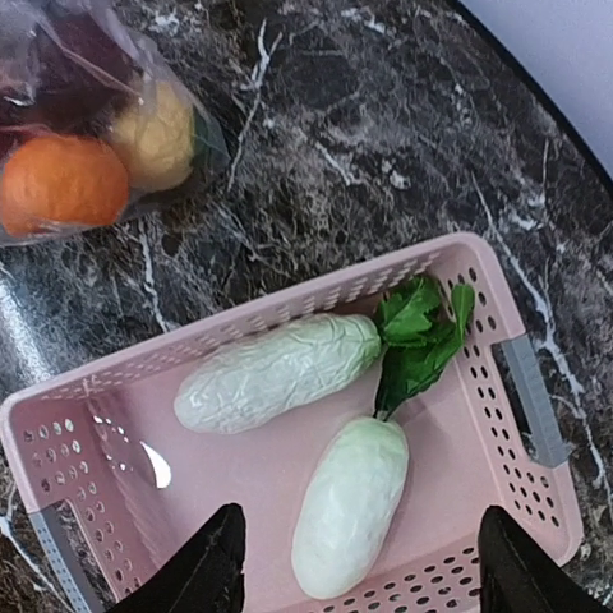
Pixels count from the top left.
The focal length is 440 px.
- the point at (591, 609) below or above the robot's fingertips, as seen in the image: Below.
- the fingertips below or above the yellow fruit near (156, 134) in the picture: Below.
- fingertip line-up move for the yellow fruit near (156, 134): Left: 12.2 cm, then up: 8.2 cm.
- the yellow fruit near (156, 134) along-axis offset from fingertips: 18.5 cm.
